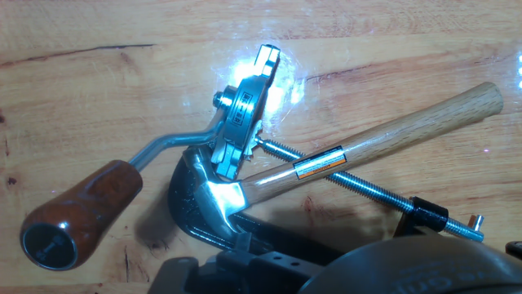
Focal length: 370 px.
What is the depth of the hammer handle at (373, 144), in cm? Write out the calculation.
Physical size ≈ 28.2 cm
Edges: (246, 196), (500, 94)
Apparent size = sqrt((500 - 246)^2 + (196 - 94)^2) = 274 px
Depth = focal length * physical size / apparent size = 370 * 28.2 / 274 = 38.1 cm
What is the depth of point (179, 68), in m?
0.426
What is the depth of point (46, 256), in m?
0.213
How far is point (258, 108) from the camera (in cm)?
36.1
